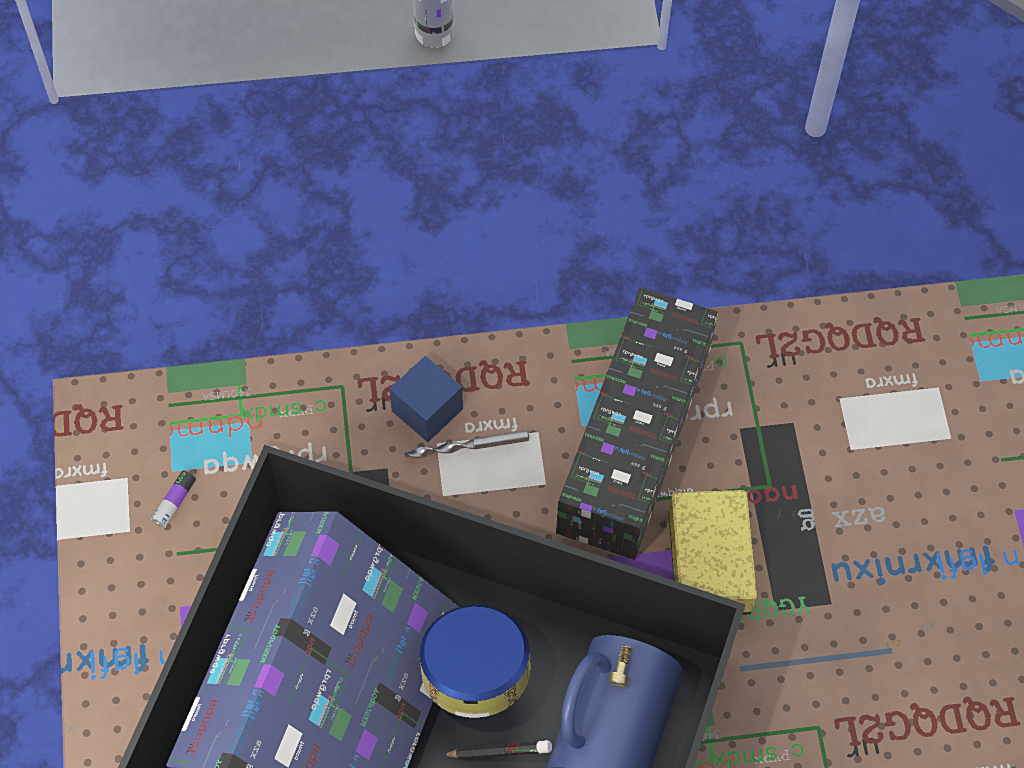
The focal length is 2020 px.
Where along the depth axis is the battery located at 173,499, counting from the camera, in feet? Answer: Roughly 5.6 ft
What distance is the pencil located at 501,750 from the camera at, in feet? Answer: Roughly 5.2 ft
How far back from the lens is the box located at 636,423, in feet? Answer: Roughly 5.5 ft
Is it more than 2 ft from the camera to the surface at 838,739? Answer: Yes
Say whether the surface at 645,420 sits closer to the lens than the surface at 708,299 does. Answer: Yes
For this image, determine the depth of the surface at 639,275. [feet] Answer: Roughly 8.5 ft
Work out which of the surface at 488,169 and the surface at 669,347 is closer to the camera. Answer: The surface at 669,347
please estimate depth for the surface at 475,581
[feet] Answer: Roughly 5.5 ft
